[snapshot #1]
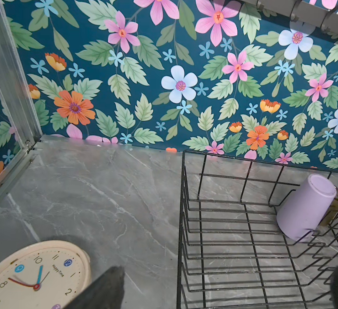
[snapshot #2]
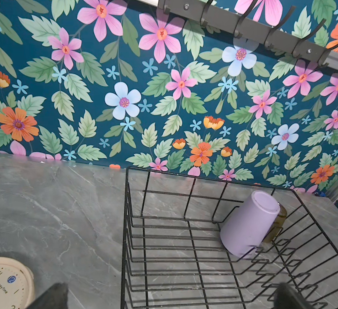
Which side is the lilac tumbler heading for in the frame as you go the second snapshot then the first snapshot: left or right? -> Right.
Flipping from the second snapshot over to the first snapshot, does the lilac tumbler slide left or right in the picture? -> Right.
